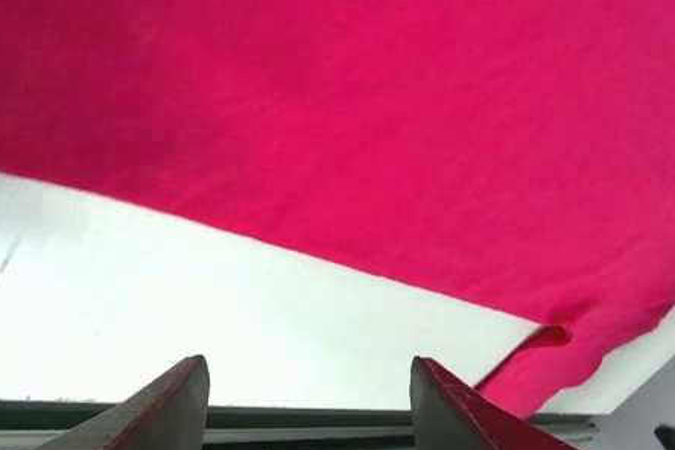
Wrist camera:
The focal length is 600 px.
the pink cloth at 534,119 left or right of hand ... right
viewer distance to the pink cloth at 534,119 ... 249 millimetres
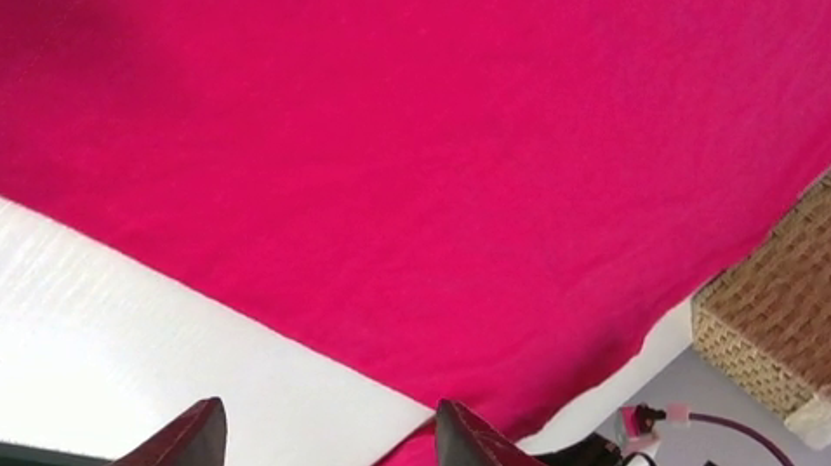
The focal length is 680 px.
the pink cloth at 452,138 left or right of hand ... right
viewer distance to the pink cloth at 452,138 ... 270 millimetres
